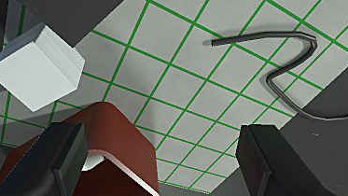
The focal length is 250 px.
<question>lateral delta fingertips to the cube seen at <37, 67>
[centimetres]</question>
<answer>About 8.6 centimetres left.</answer>
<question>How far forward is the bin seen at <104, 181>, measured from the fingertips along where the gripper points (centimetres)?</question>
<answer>16.0 centimetres or so.</answer>
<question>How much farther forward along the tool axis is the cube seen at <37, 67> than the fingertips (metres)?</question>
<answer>About 0.095 metres.</answer>
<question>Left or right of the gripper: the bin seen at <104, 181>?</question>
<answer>I'd say left.</answer>
